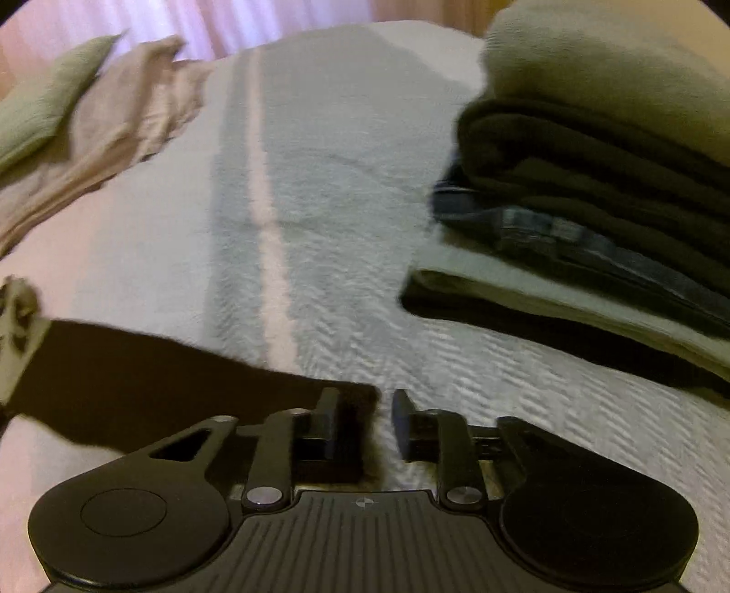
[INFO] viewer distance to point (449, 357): 23.3 cm
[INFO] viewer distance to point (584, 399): 19.4 cm
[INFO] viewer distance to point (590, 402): 19.2 cm
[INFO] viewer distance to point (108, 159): 44.0 cm
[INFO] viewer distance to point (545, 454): 6.9 cm
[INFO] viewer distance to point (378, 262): 29.2 cm
